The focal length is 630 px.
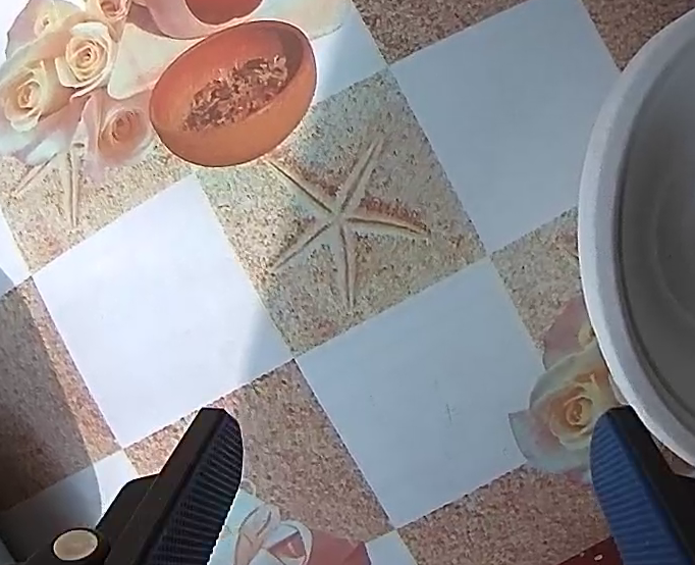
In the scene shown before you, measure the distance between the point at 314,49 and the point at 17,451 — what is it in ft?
0.54

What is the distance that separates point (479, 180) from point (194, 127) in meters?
0.09

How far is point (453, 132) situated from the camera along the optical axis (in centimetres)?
17.7

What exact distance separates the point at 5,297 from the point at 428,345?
0.14 m

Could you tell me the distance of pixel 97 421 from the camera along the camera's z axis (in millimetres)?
188

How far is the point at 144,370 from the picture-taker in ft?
0.61

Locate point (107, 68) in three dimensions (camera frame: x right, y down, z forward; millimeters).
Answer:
(-77, -65, 178)

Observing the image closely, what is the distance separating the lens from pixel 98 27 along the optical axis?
177 mm

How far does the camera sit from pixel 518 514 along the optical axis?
0.18m

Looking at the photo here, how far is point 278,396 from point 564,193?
0.10 meters

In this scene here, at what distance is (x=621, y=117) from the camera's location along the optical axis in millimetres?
136

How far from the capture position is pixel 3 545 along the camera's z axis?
184 millimetres

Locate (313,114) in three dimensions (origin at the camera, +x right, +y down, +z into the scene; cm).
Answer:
(-1.0, -4.9, 17.8)

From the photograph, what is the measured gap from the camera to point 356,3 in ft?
0.57

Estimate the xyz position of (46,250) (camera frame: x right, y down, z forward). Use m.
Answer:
(-0.096, -0.009, 0.184)

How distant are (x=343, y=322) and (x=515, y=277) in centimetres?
5.2

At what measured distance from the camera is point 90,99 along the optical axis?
0.18 m

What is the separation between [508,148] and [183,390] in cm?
12.2
